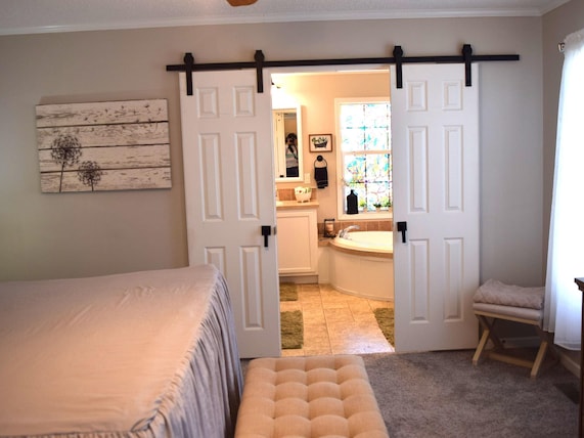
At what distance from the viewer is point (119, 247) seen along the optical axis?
3.82 m

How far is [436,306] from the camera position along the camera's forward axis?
3.76 meters

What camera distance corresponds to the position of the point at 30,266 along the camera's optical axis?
3848mm

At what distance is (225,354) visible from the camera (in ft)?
7.77

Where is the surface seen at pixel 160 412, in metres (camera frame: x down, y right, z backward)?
(0.50, -0.34, -1.36)

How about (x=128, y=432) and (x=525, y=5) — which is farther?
(x=525, y=5)

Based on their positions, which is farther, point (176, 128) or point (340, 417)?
point (176, 128)

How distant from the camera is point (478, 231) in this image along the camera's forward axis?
3689 mm

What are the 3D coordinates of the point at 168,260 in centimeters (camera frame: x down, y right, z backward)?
(30, -89, -382)

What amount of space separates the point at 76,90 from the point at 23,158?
2.02 feet

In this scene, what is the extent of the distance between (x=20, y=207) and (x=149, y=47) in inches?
57.3

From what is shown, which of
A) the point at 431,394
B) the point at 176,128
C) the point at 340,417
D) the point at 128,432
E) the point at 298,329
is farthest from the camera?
the point at 298,329

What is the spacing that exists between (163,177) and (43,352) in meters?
2.11

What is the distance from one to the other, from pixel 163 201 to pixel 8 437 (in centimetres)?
259

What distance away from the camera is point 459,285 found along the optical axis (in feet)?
12.3

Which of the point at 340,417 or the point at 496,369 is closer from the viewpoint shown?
the point at 340,417

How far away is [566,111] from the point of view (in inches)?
121

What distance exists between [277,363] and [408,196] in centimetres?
171

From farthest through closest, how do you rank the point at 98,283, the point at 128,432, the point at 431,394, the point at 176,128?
the point at 176,128
the point at 431,394
the point at 98,283
the point at 128,432

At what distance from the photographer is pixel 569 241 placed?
3058mm

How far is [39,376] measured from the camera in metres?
1.56

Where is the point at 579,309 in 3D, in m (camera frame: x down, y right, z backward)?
(0.51, 1.63, -2.97)

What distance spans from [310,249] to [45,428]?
4600mm
